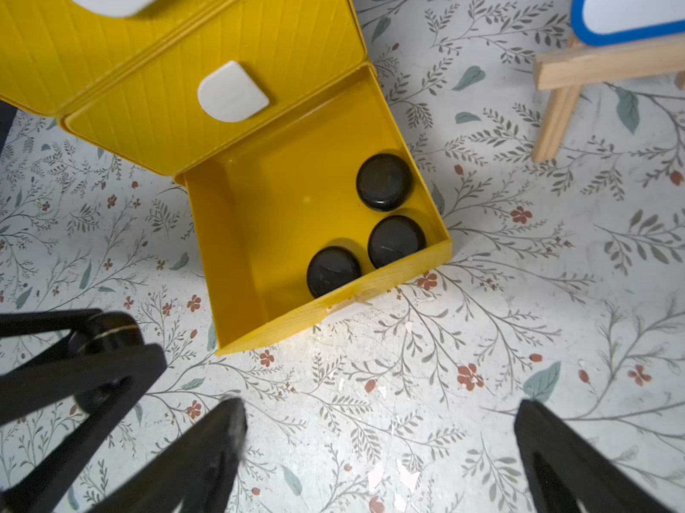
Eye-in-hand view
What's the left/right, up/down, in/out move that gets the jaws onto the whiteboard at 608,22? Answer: 122 millimeters right, then 122 millimeters up, then 132 millimeters forward
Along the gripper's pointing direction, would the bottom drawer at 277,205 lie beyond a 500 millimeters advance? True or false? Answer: false
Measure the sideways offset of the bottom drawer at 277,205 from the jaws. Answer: 111 millimeters left
